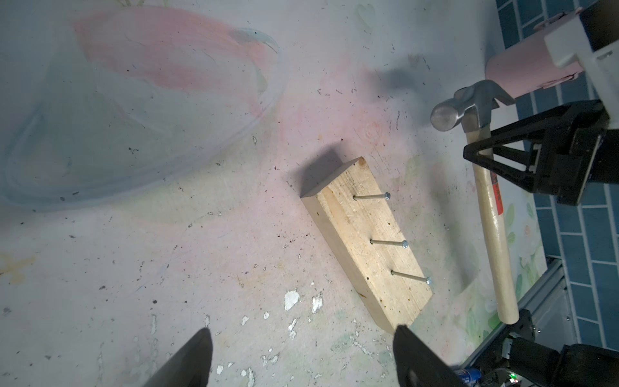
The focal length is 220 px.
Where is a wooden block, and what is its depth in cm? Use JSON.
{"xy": [351, 222], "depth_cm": 24.1}
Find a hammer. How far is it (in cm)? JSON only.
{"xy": [467, 109], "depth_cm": 23.3}
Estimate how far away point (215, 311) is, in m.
0.217
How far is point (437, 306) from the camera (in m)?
0.354
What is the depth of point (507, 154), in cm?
24.3
